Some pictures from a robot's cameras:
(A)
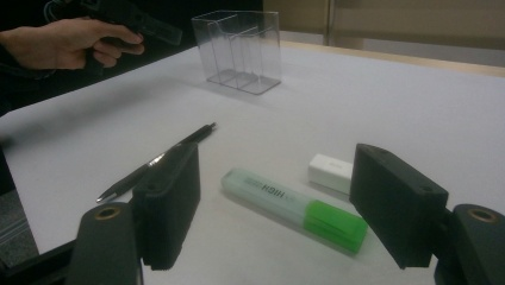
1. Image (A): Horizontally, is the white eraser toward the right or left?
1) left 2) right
2
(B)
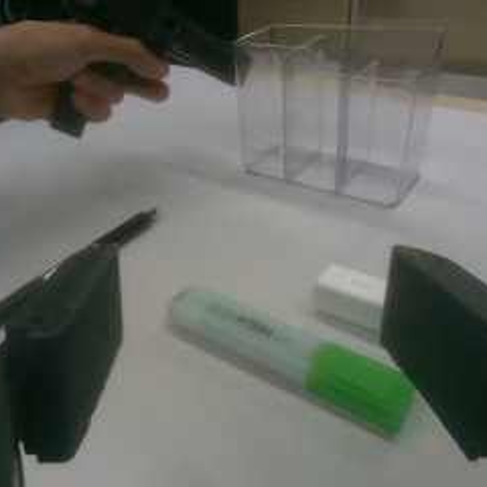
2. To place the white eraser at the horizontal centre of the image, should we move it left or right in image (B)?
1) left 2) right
1
